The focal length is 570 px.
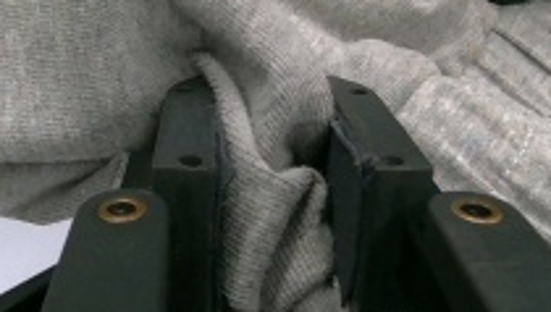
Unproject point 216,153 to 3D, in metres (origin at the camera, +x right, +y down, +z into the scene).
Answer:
(-0.009, 0.000, 0.086)

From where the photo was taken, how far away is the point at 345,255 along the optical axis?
0.299ft

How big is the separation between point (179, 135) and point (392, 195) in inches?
1.26

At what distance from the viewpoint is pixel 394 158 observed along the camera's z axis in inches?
3.28

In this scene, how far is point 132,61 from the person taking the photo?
94mm

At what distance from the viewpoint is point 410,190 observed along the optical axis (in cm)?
8.1

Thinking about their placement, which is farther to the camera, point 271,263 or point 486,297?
point 271,263

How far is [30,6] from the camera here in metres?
0.087

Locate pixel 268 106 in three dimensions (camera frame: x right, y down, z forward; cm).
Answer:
(-0.1, -0.9, 9.6)

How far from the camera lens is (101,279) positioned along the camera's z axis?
0.060 meters

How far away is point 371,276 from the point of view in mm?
86

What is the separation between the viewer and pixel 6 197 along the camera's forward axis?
103 mm

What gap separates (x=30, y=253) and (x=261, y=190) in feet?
0.579

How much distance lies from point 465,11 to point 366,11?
0.110 feet

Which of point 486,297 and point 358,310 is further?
point 358,310

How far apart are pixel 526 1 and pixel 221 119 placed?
103 mm

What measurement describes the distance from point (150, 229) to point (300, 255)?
3.6 centimetres

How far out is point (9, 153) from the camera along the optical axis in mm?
89

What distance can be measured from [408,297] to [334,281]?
0.016m

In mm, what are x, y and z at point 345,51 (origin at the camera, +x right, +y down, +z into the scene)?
(15, -23, 122)

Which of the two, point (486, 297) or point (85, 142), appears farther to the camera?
point (85, 142)
